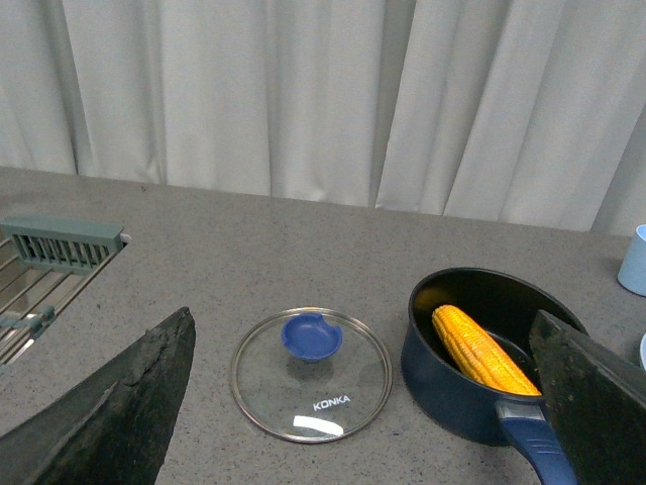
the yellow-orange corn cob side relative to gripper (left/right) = Right
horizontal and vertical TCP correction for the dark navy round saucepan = 0.129 meters to the right / 0.224 meters down
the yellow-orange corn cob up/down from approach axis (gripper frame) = 0.210 meters down
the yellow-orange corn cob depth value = 0.387 meters
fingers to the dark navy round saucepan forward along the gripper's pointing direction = 0.144 meters
